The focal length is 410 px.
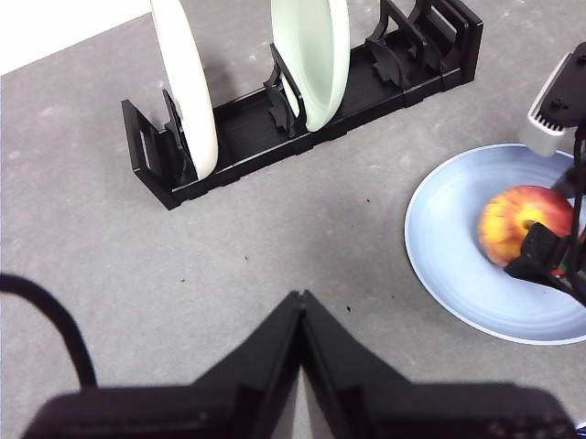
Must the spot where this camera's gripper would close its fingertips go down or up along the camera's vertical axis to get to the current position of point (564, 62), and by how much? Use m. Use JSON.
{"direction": "up", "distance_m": 0.135}

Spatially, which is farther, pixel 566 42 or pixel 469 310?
pixel 566 42

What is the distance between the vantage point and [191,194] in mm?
498

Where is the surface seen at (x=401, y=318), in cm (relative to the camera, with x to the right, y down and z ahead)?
(9.4, 9.1, 38.5)

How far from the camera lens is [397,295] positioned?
396 mm

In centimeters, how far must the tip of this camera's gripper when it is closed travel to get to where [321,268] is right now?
30.4

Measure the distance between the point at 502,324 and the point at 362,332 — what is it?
0.393 ft

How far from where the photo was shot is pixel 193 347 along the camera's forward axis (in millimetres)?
412

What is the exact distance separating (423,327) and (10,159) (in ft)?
2.020

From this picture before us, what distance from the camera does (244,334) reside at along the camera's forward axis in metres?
0.408

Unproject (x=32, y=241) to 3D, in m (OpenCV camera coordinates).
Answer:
(-0.335, 0.027, 0.524)

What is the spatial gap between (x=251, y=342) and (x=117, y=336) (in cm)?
39.4

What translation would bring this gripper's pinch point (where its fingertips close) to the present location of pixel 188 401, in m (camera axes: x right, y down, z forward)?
(-0.016, -0.006, -0.068)

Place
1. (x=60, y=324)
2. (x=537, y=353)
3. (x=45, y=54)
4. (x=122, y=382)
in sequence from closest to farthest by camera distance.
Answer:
(x=537, y=353) → (x=122, y=382) → (x=60, y=324) → (x=45, y=54)

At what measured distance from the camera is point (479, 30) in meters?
0.453

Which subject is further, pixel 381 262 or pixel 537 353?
pixel 381 262

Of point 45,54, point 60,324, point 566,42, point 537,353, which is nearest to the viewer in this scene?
point 537,353

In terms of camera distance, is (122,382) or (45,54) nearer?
(122,382)

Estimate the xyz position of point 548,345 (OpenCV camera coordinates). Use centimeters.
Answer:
(20.7, 10.5, 34.9)

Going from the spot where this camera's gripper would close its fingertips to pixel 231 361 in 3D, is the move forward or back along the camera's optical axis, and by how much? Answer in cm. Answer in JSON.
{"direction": "back", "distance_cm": 3.6}

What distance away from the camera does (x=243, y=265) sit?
0.446m

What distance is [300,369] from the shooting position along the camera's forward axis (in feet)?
0.381

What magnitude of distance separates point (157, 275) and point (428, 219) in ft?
0.974

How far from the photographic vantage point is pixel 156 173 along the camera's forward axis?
0.464 meters

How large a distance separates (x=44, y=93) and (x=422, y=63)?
59.2 centimetres

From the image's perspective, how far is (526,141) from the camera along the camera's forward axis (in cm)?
31.4

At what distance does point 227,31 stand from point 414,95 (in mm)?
336
